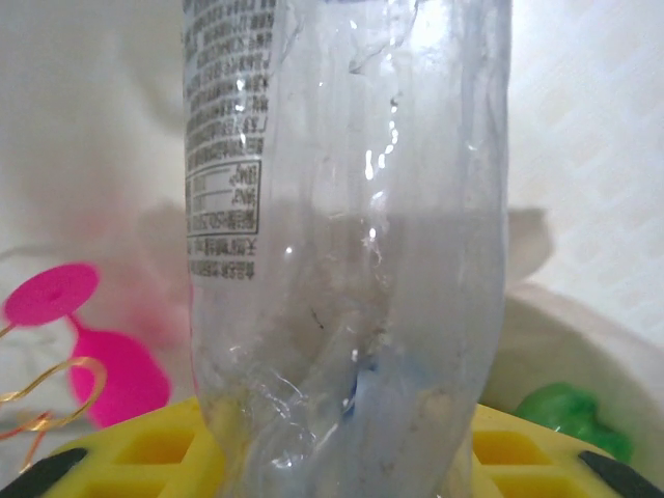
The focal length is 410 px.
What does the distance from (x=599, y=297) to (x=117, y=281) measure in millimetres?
483

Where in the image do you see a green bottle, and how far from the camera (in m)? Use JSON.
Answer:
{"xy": [565, 415], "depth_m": 0.247}

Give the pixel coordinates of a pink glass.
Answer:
(130, 376)

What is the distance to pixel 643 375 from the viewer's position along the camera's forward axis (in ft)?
0.763

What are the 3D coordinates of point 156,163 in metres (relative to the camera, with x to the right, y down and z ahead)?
(-0.140, -0.071, 0.323)

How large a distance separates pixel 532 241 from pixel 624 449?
7.27 inches

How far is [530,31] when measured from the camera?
260 millimetres

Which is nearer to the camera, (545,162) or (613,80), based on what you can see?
(613,80)

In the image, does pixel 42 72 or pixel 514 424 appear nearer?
pixel 514 424

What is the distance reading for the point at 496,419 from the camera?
75mm

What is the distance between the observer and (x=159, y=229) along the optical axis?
1.200 feet

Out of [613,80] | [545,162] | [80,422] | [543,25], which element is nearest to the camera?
[543,25]

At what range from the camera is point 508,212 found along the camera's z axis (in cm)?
34.5

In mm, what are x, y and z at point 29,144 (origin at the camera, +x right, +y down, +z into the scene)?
(-236, -84, 315)

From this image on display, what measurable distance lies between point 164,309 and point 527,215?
367 millimetres

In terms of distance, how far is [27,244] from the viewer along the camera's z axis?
380mm

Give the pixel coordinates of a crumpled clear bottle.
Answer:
[342, 259]

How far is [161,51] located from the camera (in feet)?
0.880

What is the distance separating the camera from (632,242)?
36.4 centimetres

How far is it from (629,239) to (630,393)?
0.613 feet
